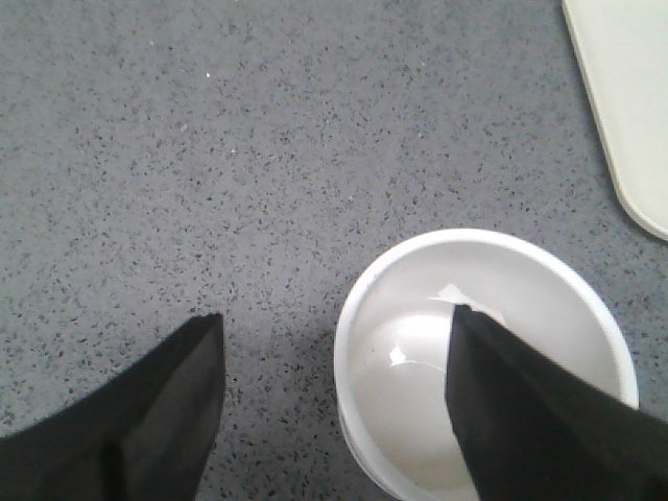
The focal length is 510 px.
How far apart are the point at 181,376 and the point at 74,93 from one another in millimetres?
286

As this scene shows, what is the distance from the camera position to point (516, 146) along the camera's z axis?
1.003 ft

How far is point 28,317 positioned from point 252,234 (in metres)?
0.115

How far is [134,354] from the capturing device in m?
0.245

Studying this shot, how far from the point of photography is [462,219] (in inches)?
11.12

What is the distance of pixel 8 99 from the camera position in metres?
0.312

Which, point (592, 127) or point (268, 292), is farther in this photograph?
point (592, 127)

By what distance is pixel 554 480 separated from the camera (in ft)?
0.246

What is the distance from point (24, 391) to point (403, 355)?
176 millimetres

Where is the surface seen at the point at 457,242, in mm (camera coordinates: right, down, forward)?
(44, 5, 182)

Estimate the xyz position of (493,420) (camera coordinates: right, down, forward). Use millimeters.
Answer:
(29, 36, 95)

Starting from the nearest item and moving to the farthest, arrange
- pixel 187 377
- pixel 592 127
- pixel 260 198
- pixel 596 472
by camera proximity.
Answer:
pixel 596 472 < pixel 187 377 < pixel 260 198 < pixel 592 127

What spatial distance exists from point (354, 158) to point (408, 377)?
0.418 ft

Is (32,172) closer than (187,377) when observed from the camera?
No

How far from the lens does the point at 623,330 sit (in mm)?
257

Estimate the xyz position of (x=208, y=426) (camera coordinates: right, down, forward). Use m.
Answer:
(-0.025, 0.038, 0.100)

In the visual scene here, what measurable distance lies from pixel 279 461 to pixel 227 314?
72mm

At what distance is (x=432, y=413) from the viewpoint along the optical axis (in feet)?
0.772

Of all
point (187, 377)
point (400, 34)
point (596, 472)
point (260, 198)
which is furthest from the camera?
point (400, 34)

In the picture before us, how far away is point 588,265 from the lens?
0.891 ft

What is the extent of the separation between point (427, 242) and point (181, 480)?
117 mm

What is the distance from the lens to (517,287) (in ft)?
0.632

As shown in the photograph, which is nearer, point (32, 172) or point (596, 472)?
point (596, 472)
